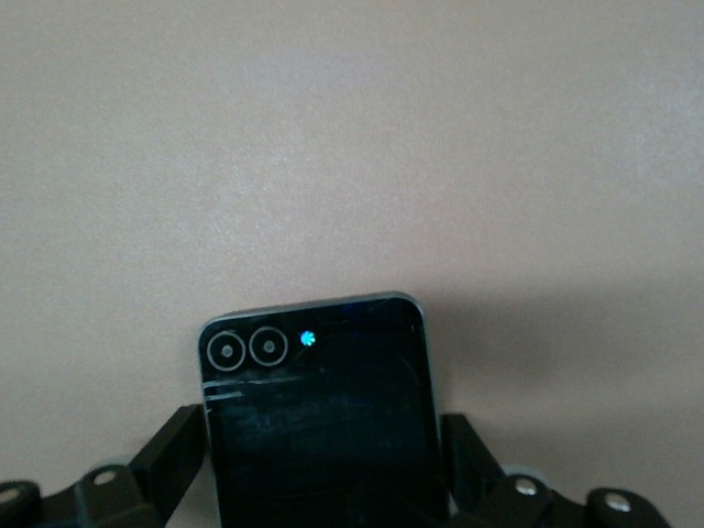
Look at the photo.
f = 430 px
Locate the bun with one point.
not found
